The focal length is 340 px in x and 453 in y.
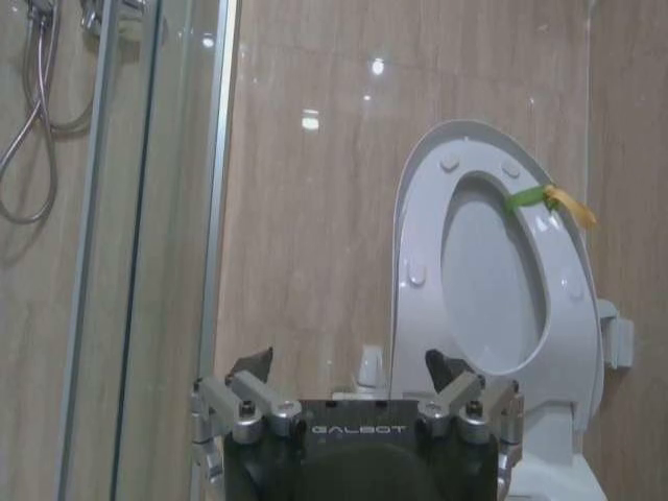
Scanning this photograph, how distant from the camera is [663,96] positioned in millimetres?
817

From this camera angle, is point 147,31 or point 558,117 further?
point 558,117

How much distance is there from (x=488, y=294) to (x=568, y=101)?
2.224 feet

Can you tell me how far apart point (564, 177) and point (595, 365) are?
1.879 feet

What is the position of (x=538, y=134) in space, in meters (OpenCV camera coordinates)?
(0.619, -0.269, 1.021)

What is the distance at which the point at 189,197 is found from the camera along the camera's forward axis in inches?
29.79

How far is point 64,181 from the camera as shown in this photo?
90.7 cm

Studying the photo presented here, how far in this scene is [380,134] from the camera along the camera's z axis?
96.0cm

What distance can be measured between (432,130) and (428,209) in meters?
0.140

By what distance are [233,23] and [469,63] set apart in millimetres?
689

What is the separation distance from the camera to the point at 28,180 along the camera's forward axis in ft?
2.944

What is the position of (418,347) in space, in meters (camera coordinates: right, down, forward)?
(0.145, 0.127, 0.595)

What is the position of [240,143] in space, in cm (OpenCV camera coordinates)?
(-25.9, -21.9, 91.0)

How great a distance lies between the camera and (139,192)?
478mm

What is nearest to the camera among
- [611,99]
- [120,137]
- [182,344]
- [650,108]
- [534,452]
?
[120,137]

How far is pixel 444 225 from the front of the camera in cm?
69.2

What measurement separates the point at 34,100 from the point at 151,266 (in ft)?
2.174

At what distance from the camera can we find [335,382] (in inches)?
35.21

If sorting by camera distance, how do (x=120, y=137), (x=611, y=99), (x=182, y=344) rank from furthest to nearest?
(x=611, y=99) > (x=182, y=344) > (x=120, y=137)

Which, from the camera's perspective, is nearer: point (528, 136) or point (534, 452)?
point (534, 452)

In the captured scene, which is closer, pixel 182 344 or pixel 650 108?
pixel 182 344

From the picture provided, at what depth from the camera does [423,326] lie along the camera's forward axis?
597mm

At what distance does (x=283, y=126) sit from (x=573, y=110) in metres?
0.898
